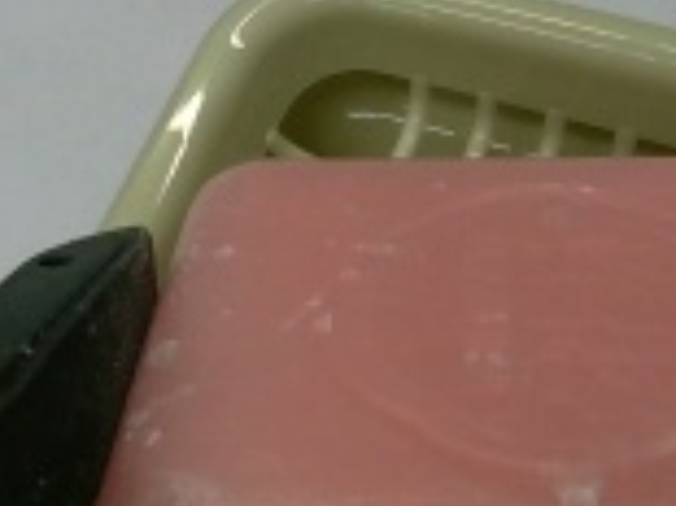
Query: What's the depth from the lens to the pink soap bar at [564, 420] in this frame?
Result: 7.1 cm
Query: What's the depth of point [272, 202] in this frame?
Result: 9.1 cm
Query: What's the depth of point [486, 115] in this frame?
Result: 13.1 cm
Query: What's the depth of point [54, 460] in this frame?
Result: 7.6 cm
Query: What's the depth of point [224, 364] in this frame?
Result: 7.9 cm
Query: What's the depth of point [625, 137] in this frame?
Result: 12.4 cm
